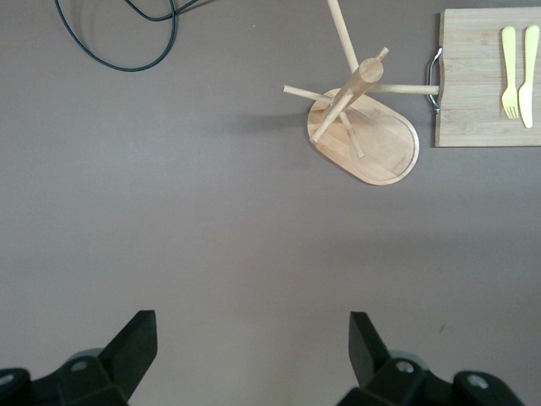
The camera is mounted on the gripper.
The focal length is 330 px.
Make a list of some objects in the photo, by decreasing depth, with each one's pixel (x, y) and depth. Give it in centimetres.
- wooden mug rack: [370, 140]; 60.9 cm
- wooden cutting board: [473, 80]; 58.5 cm
- yellow fork: [510, 99]; 58.3 cm

